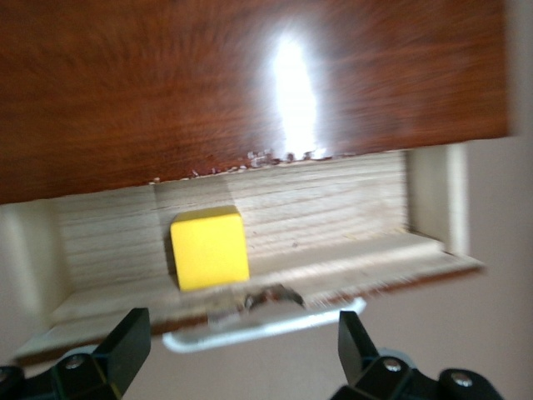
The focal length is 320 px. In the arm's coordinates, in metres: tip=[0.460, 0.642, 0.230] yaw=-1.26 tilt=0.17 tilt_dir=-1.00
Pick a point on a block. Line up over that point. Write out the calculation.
Block: at (209, 248)
Spot straight below the gripper: (235, 273)
Gap right in the image ≈ -0.020 m
Gap up in the image ≈ 0.020 m
Image right, in the arm's axes = (cos(yaw), sin(yaw)) = (cos(-1.26), sin(-1.26)) = (0.306, -0.952)
Image up, in the arm's axes = (-sin(yaw), cos(yaw)) = (0.952, 0.306)
Move = gap right × image right + gap up × image up = -0.020 × (0.306, -0.952) + 0.020 × (0.952, 0.306) = (0.013, 0.025) m
Goal = tip + move = (0.460, 0.642) + (0.013, 0.025) = (0.473, 0.667) m
Length of the move = √(0.013² + 0.025²) = 0.028 m
Already lined up (within 0.02 m)? 0.028 ≥ 0.02, so no
